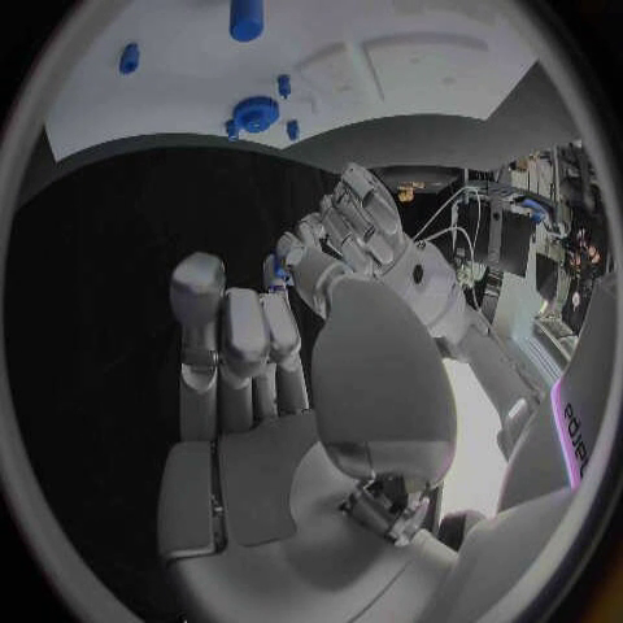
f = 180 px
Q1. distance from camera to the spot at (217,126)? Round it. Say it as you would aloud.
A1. Eighteen centimetres

